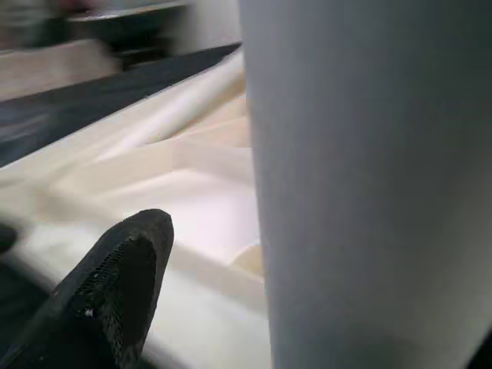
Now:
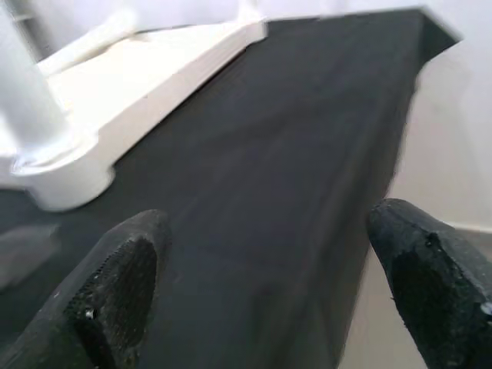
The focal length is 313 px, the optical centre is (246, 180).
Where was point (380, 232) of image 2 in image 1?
on the gripper
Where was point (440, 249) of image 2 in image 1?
on the gripper
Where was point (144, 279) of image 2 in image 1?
on the gripper
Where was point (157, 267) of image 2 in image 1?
on the gripper
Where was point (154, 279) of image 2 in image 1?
on the gripper
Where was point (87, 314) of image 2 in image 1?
on the gripper
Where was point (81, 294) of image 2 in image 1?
on the gripper
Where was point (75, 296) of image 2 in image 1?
on the gripper
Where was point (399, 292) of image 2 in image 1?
on the gripper
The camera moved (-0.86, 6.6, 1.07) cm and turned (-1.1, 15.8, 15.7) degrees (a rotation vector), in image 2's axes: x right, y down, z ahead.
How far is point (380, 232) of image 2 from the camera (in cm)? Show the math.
Match in image 1: it moves with the camera, so can't triangulate
Depth by eye ≈ 9.0 cm
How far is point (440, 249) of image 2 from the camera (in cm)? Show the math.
Match in image 1: it moves with the camera, so can't triangulate
Depth by eye ≈ 6.8 cm
